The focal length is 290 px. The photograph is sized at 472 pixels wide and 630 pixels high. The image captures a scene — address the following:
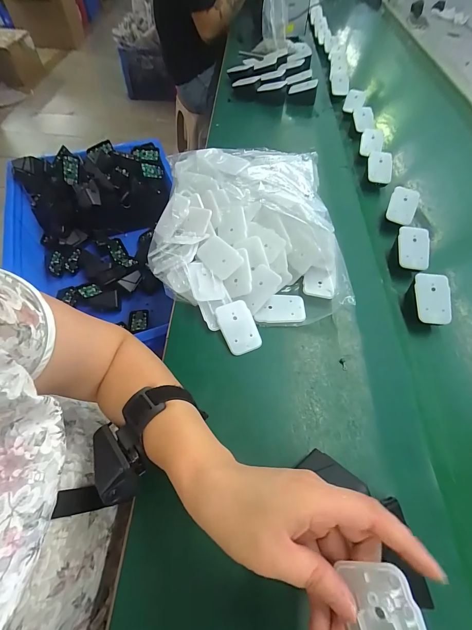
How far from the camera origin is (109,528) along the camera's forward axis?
1.090 feet

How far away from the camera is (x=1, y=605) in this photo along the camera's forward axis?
0.188 metres

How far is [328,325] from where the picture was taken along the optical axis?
0.385 metres

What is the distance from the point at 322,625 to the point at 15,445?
0.225 metres

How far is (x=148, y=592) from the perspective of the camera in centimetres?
23.5

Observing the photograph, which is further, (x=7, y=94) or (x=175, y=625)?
(x=7, y=94)

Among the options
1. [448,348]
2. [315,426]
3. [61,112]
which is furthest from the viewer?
[61,112]

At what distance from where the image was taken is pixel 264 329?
381mm

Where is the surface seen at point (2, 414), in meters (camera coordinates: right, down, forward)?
(-0.151, 0.064, 0.188)

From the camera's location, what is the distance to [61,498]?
28.7 centimetres

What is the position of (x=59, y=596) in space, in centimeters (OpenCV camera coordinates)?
(-16.4, 26.1, 26.9)

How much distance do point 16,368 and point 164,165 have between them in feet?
2.296

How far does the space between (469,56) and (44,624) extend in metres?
1.487

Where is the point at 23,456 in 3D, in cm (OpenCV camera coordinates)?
(-14.9, 9.9, 20.3)

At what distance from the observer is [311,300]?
0.399 metres

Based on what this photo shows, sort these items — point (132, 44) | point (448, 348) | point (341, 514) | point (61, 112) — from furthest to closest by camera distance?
point (61, 112) > point (132, 44) > point (448, 348) > point (341, 514)

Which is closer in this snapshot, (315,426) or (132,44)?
(315,426)

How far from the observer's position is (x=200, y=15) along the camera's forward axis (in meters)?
0.833

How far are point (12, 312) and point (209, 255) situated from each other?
10.01 inches

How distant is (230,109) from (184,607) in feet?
2.958

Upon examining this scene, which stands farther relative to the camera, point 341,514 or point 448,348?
point 448,348

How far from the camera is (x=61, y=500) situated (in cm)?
28.6

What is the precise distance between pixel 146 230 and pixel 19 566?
0.716 metres
